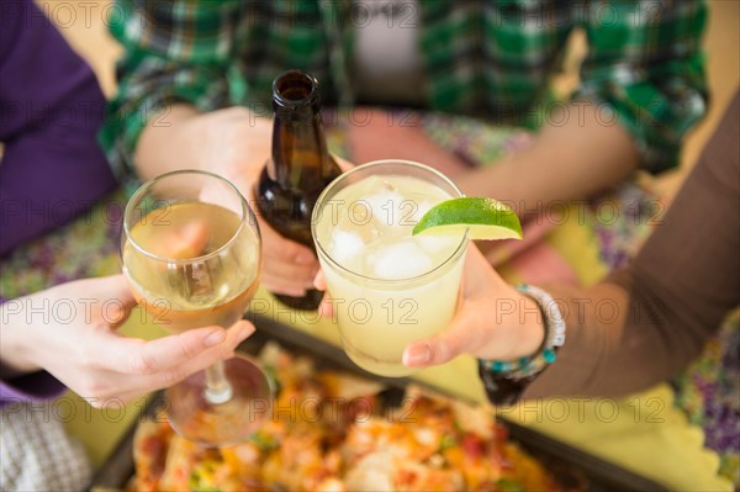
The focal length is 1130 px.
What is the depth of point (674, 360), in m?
0.721
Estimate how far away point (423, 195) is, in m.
0.607
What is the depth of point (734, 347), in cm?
76.7
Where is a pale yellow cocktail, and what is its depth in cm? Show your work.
Location: (386, 259)
Edges: (384, 160), (391, 375)
Span in the image = √((391 - 384)² + (375 - 160)²) = 215 px
True span ≈ 11.4 cm
Depth = focal length × true span / span in the image = 1130 × 11.4 / 215 = 59.9 cm
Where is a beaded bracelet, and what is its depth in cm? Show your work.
Location: (544, 349)
Edges: (511, 379), (555, 302)
Span in the image = √((555 - 511)² + (379 - 302)²) = 89 px
True span ≈ 5.2 cm
Depth = focal length × true span / span in the image = 1130 × 5.2 / 89 = 66.0 cm
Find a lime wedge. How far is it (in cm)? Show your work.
Location: (470, 220)
Edges: (422, 218), (518, 221)
Span in the image = √((518 - 422)² + (221 - 218)²) = 96 px
True span ≈ 4.7 cm
Depth = focal length × true span / span in the image = 1130 × 4.7 / 96 = 55.3 cm
